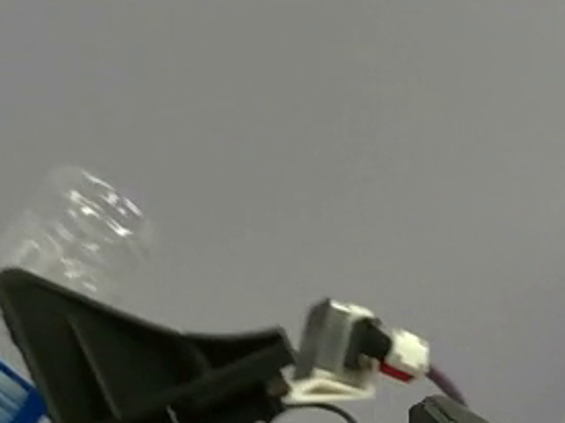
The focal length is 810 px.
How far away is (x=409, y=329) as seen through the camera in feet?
3.075

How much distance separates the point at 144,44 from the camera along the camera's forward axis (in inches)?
28.20

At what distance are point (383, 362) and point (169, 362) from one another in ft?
0.342

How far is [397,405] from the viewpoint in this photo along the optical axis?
985mm

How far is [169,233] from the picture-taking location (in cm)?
78.7

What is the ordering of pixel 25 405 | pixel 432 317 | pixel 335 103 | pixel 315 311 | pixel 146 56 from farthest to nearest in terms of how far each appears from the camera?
pixel 432 317 > pixel 335 103 > pixel 146 56 > pixel 315 311 > pixel 25 405

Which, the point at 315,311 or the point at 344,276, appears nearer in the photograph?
the point at 315,311

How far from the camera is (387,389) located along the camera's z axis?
0.969m

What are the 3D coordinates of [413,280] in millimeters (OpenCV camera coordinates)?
(147, 79, 920)

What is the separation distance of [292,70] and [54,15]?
0.223 meters

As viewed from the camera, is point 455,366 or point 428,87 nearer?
point 428,87

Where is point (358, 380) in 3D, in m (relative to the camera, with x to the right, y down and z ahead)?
(0.034, 0.076, 0.360)

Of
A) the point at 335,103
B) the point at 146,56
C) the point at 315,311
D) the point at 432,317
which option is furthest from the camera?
the point at 432,317

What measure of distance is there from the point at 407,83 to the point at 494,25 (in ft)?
0.339

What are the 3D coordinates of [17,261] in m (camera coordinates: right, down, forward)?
(-0.113, 0.021, 0.335)

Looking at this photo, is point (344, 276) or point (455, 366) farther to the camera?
point (455, 366)

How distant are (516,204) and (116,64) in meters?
0.479

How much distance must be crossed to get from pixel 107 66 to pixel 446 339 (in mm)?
516

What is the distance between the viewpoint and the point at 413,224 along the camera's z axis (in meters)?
0.892

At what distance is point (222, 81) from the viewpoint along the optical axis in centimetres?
75.5

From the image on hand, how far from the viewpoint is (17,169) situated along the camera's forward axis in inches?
28.04

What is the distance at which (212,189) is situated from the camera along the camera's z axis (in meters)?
0.788

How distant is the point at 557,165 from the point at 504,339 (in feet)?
0.730
